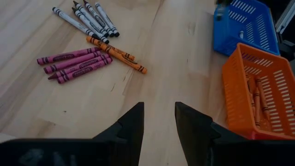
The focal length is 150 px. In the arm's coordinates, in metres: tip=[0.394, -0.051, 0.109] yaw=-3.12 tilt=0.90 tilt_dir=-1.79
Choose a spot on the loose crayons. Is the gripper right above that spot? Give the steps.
Loose crayons: at (94, 42)
Where the gripper would land: (133, 137)
Gap right in the picture ≈ -0.074 m
Gap up in the picture ≈ 0.140 m
Picture right, in the arm's axes = (cos(yaw), sin(yaw)) = (cos(-3.12), sin(-3.12)) = (-1.000, -0.022)
Picture up, in the arm's axes = (-sin(yaw), cos(yaw)) = (0.022, -1.000)
Move = gap right × picture right + gap up × picture up = -0.074 × (-1.000, -0.022) + 0.140 × (0.022, -1.000) = (0.077, -0.138) m
Target = tip + move = (0.394, -0.051) + (0.077, -0.138) = (0.471, -0.189) m
Distance to move = √(0.077² + (-0.138)²) = 0.158 m
Lined up (within 0.02 m)? 0.158 ≥ 0.02, so no
